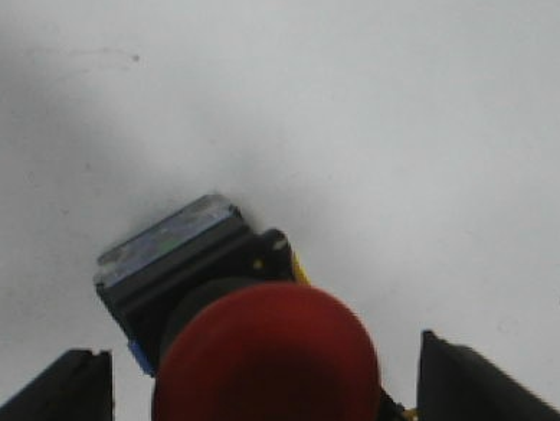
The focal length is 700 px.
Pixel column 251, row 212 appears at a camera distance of eighteen centimetres.
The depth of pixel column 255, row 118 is eighteen centimetres.
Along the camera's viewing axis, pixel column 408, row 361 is twenty-one centimetres out.
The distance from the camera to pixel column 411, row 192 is twenty centimetres.
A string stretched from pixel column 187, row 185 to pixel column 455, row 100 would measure eight centimetres.
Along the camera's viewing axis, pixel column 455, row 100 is twenty centimetres out.
